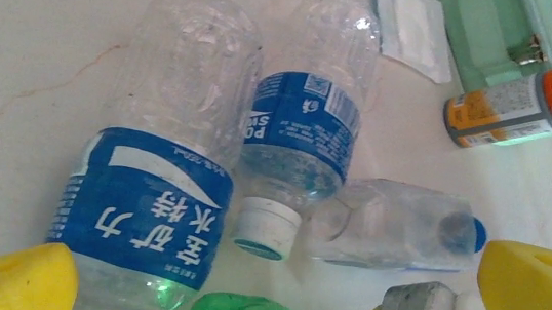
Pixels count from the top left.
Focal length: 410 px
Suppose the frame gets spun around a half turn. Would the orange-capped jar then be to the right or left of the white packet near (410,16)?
left

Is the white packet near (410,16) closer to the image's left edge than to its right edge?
no

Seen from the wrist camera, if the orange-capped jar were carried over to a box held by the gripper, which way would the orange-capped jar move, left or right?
left

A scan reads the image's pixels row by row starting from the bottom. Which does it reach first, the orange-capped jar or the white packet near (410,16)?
the orange-capped jar

